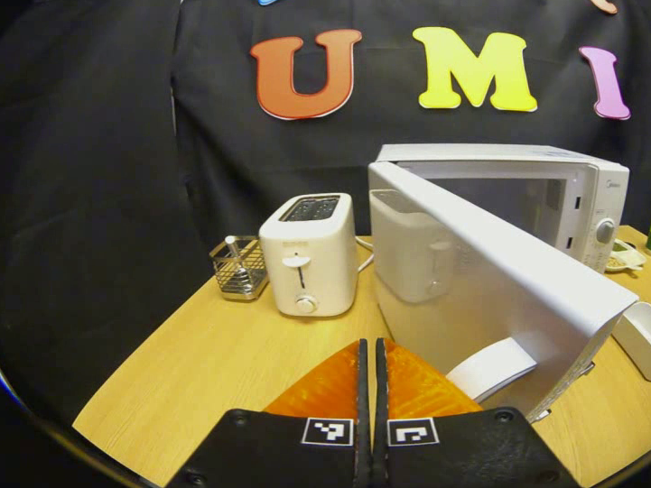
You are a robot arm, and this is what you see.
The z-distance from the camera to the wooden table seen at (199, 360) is 34.7 centimetres.
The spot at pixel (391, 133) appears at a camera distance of 66.2 centimetres.
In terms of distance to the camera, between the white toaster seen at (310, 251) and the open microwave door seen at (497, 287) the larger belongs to the white toaster.
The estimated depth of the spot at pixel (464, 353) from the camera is 15.0 centimetres.
